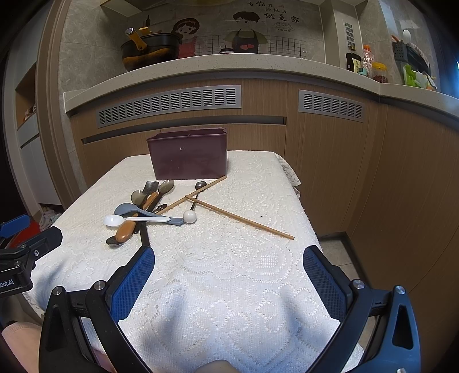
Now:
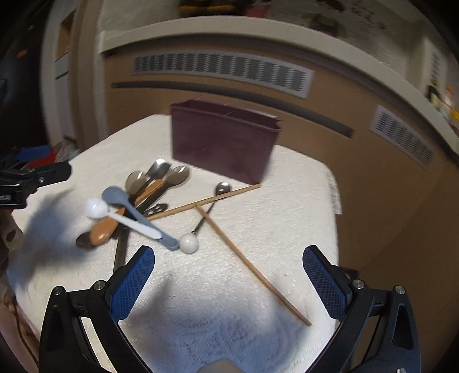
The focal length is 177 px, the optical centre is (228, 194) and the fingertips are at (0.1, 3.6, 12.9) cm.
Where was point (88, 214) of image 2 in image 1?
[109, 225]
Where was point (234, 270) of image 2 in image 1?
[225, 223]
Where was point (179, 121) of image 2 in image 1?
[156, 150]
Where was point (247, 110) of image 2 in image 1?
[201, 129]
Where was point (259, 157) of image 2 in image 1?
[219, 161]
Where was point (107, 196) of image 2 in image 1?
[119, 211]
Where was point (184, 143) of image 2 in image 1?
[162, 167]
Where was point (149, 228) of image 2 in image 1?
[160, 217]
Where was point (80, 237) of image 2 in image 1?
[108, 241]
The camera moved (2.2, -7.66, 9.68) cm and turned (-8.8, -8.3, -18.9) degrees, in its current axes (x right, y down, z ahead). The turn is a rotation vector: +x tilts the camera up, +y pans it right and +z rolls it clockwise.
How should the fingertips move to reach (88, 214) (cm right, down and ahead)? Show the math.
In image 1: (109, 225)
Lens distortion: too large to triangulate
Depth by eye ≈ 18.3 cm
Right of the camera ≈ -19.0 cm
Down from the camera ≈ 2.6 cm
From the fingertips = (right, down, depth) − fingertips = (-19.0, 2.6, 18.3) − (0.1, 3.6, 12.9) = (-19.1, -1.0, 5.4) cm
Would the fingertips close on that exact spot? no
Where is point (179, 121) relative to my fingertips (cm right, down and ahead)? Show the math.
In image 1: (156, 150)
Lens distortion: small
Without the rotation = (156, 150) rotated by (8.8, 8.3, 18.9) degrees = (203, 105)
Parallax in x = 203 − 179 = 24 px
Pixels from centre = 203 − 228 = -25 px
Depth = (focal length × move right − pixels from centre × move ahead) / parallax = (177 × 2.2 − (-25) × 9.68) / 24 = (389.4 − (-242)) / 24 = 631.4 / 24 = 26.3 cm
Right of the camera ≈ -7.9 cm
Down from the camera ≈ -11.9 cm
From the fingertips = (right, down, depth) − fingertips = (-7.9, -11.9, 26.3) − (0.1, 3.6, 12.9) = (-8.0, -15.5, 13.4) cm
Would the fingertips close on that exact spot? no
